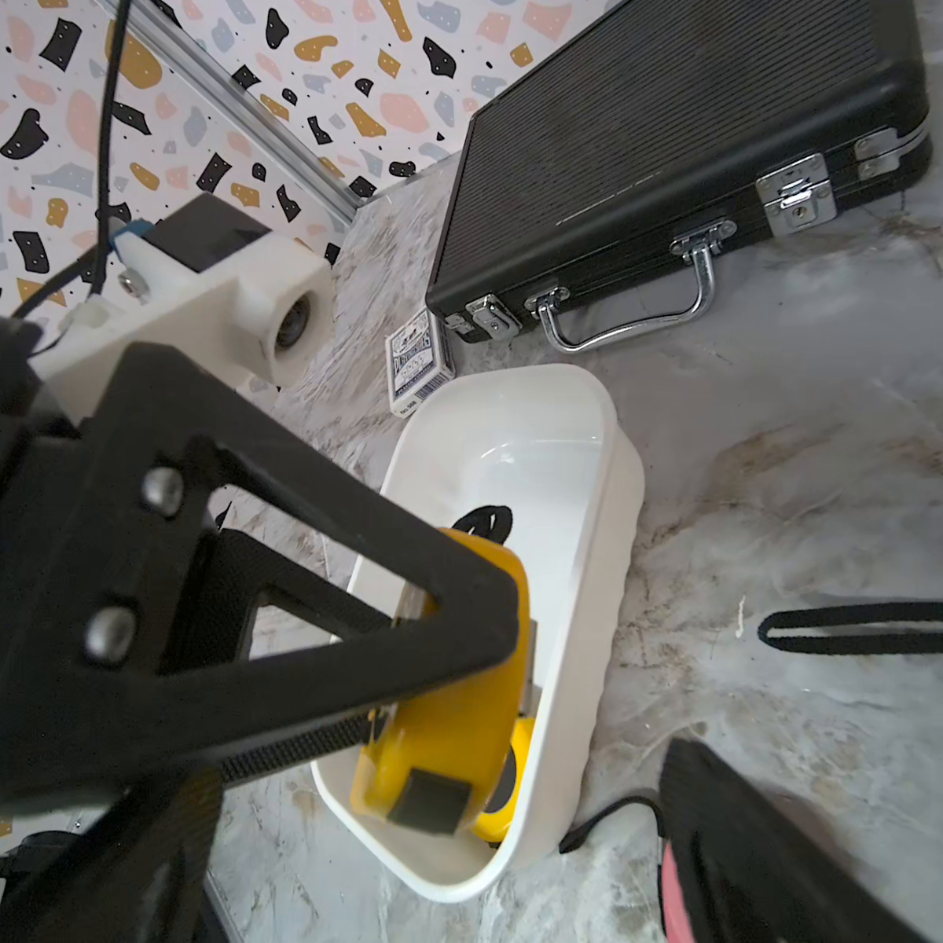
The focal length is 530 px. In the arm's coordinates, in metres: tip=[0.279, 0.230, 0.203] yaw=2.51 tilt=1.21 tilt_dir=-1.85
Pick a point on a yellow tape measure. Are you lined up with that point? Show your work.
Yellow tape measure: at (453, 717)
Spot straight below the gripper: (445, 770)
Error right in the picture ≈ 0.005 m
Error up in the picture ≈ 0.008 m
Picture right, in the arm's axes = (cos(yaw), sin(yaw)) = (cos(2.51), sin(2.51)) = (-0.807, 0.590)
Picture up, in the arm's axes = (-sin(yaw), cos(yaw)) = (-0.590, -0.807)
Move = error right * picture right + error up * picture up = 0.005 * (-0.807, 0.590) + 0.008 * (-0.590, -0.807) = (-0.009, -0.004) m
Target = tip + move = (0.279, 0.230) + (-0.009, -0.004) = (0.270, 0.226) m
Distance to move = sqrt((-0.009)^2 + (-0.004)^2) = 0.010 m
Lined up (within 0.02 m)? 0.010 < 0.02, so yes
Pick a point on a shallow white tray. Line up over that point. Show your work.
Shallow white tray: at (522, 458)
Spot straight below the gripper: (445, 770)
Error right in the picture ≈ -0.089 m, ignoring height (the point only appears right of the landing spot because of the viewpoint)
Error up in the picture ≈ 0.203 m
Picture right, in the arm's axes = (cos(yaw), sin(yaw)) = (cos(2.51), sin(2.51)) = (-0.807, 0.590)
Picture up, in the arm's axes = (-sin(yaw), cos(yaw)) = (-0.590, -0.807)
Move = error right * picture right + error up * picture up = -0.089 * (-0.807, 0.590) + 0.203 * (-0.590, -0.807) = (-0.048, -0.216) m
Target = tip + move = (0.279, 0.230) + (-0.048, -0.216) = (0.231, 0.014) m
Distance to move = sqrt((-0.048)^2 + (-0.216)^2) = 0.221 m
Lined up before moving (within 0.02 m)? 0.221 >= 0.02, so no
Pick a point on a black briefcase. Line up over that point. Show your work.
Black briefcase: at (679, 155)
Spot straight below the gripper: (445, 770)
Error right in the picture ≈ 0.067 m
Error up in the picture ≈ 0.281 m
Picture right, in the arm's axes = (cos(yaw), sin(yaw)) = (cos(2.51), sin(2.51)) = (-0.807, 0.590)
Picture up, in the arm's axes = (-sin(yaw), cos(yaw)) = (-0.590, -0.807)
Move = error right * picture right + error up * picture up = 0.067 * (-0.807, 0.590) + 0.281 * (-0.590, -0.807) = (-0.220, -0.187) m
Target = tip + move = (0.279, 0.230) + (-0.220, -0.187) = (0.059, 0.043) m
Distance to move = sqrt((-0.220)^2 + (-0.187)^2) = 0.289 m
Lined up before moving (within 0.02 m)? 0.289 >= 0.02, so no
